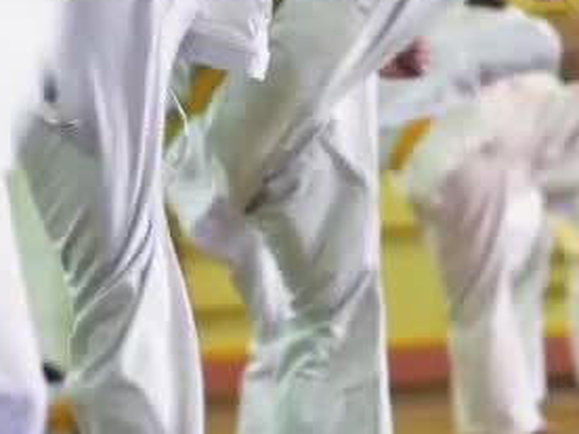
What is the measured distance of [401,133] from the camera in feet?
26.7

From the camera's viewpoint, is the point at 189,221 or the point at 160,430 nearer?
the point at 160,430

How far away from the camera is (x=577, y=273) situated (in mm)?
11864

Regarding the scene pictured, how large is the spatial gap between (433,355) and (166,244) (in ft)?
33.4

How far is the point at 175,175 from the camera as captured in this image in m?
5.80

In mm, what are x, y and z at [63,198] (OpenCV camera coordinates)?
(-230, -19, 3780)

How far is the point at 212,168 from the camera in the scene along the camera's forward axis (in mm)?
5493

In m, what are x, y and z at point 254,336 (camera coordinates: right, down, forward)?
(-0.06, 0.20, 6.27)

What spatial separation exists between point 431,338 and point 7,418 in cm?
1172

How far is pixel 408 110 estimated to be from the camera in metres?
6.67

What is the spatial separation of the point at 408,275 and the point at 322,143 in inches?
347

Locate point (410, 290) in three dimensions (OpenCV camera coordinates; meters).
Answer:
(0.46, 0.28, 14.13)

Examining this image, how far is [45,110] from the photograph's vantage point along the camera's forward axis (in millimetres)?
3677

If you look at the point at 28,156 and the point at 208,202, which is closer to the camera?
the point at 28,156

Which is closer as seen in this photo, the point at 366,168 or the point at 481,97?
the point at 366,168

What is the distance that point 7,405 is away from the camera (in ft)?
8.03

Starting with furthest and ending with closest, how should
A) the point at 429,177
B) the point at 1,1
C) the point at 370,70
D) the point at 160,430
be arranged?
the point at 429,177 → the point at 370,70 → the point at 160,430 → the point at 1,1

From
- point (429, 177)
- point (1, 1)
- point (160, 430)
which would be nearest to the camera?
point (1, 1)

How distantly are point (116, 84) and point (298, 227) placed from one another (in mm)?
1559

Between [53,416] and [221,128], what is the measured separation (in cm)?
671

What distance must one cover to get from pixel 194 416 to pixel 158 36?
388 millimetres

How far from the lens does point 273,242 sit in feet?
17.5

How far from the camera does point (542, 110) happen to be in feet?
27.6
